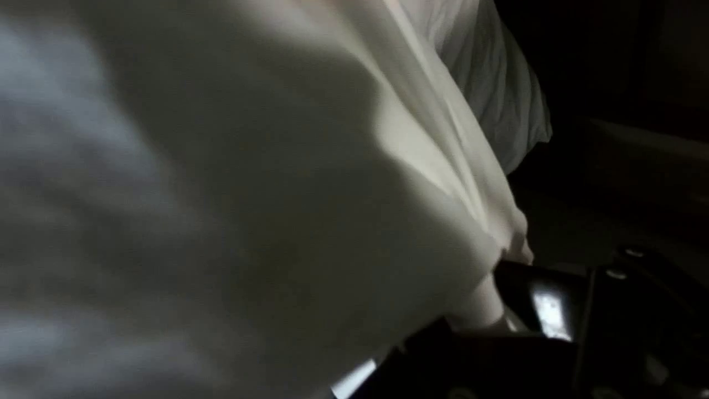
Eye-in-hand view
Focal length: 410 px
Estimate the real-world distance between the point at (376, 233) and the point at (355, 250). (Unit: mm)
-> 7 mm
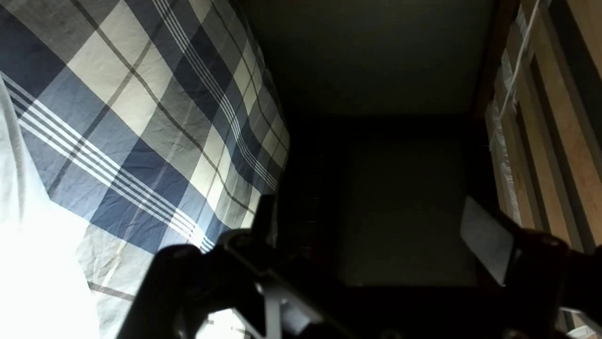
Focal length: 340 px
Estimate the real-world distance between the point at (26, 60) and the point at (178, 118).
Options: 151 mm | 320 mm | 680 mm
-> 320 mm
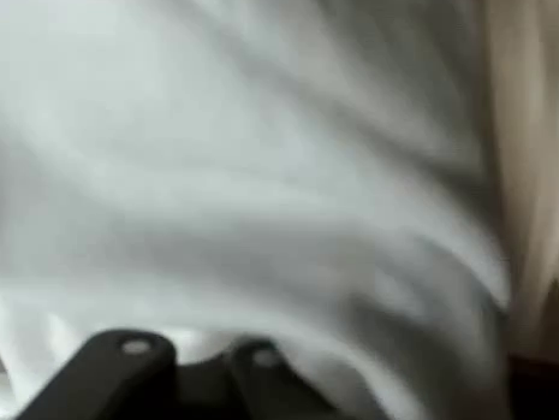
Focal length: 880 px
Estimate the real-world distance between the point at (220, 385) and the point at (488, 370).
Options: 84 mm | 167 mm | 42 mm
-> 42 mm
